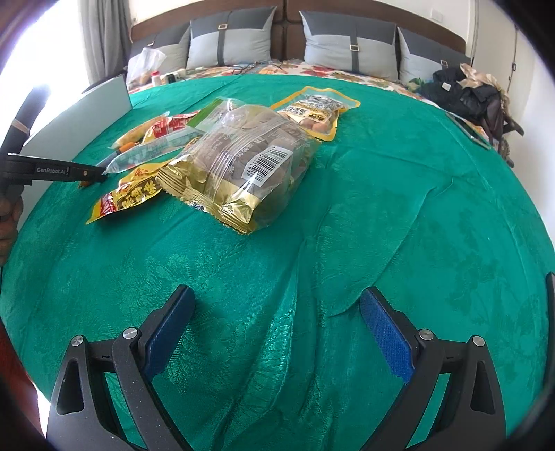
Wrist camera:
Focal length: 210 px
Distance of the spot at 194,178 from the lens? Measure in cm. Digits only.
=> 11.6
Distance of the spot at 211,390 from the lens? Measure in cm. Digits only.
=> 8.3
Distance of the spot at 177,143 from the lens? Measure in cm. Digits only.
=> 21.2
